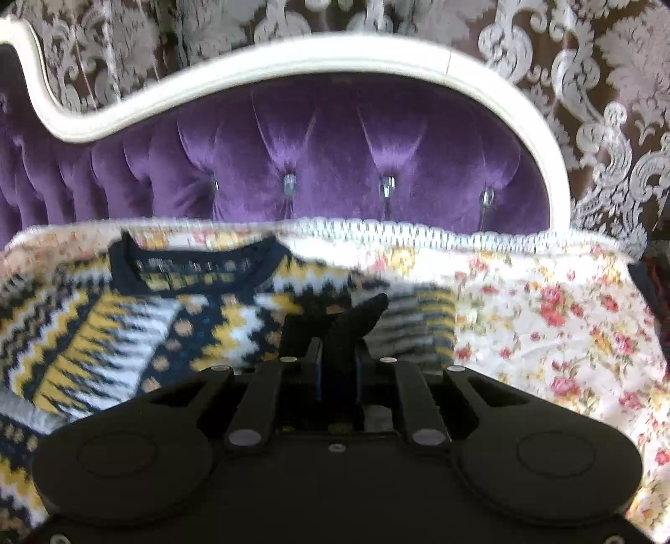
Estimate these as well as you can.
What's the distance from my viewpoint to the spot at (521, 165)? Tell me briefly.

The spot at (521, 165) sits about 25.5 centimetres away.

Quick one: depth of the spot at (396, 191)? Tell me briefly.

Roughly 27.8 centimetres.

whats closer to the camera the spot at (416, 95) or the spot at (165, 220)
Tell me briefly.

The spot at (416, 95), it seems.

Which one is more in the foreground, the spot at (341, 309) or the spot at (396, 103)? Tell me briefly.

That would be the spot at (341, 309).

